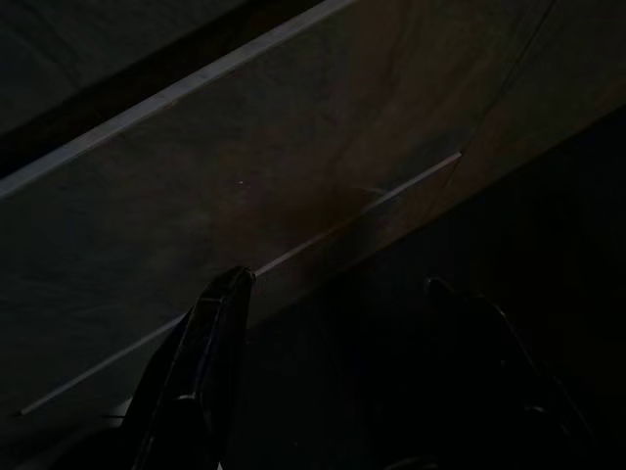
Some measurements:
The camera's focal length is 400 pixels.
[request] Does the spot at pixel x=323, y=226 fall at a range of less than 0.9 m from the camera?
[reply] yes
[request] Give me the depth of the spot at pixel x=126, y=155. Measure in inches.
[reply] 6.4 in
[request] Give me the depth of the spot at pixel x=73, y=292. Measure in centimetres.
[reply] 23.1 cm
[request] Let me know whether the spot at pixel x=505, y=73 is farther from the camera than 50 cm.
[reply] no
